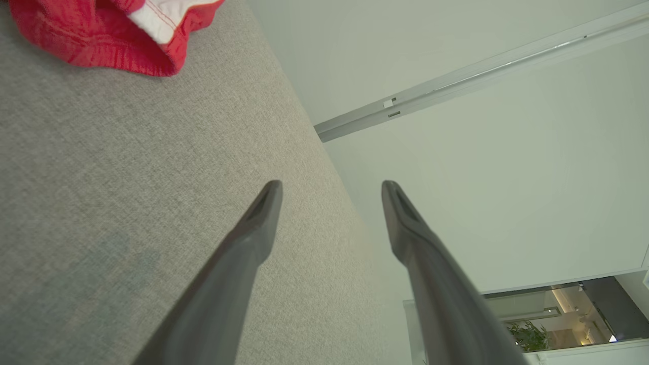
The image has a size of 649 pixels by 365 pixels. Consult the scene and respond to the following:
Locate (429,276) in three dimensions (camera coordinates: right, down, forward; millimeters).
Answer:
(29, 28, 67)

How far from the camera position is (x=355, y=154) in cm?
81.3

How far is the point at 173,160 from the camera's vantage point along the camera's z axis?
161 millimetres

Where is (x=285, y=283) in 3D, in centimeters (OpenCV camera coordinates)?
(-3.5, 9.9, 22.6)

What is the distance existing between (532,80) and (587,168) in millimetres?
358

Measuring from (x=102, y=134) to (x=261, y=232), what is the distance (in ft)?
0.383

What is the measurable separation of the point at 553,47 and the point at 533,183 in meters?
0.410

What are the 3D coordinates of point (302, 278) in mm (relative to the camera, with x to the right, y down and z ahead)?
(-21, 105, 251)

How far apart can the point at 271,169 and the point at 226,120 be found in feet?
0.211

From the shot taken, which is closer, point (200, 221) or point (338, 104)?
point (200, 221)

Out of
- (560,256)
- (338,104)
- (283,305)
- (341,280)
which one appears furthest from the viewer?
(560,256)

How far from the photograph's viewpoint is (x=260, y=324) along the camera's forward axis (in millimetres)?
189

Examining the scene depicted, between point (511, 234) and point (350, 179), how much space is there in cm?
62.7

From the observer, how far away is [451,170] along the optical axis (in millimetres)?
783

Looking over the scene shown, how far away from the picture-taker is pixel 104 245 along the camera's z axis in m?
0.118

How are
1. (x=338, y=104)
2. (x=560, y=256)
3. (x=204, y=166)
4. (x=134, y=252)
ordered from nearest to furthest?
(x=134, y=252) < (x=204, y=166) < (x=338, y=104) < (x=560, y=256)

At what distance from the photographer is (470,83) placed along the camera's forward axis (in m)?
0.631

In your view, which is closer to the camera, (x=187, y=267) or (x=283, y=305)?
(x=187, y=267)

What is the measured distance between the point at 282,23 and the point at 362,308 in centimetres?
65.3

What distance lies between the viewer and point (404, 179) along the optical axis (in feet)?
2.720

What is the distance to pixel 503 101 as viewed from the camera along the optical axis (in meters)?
0.646

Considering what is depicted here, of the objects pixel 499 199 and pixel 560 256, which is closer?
pixel 499 199

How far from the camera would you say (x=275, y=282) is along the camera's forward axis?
21.5 cm
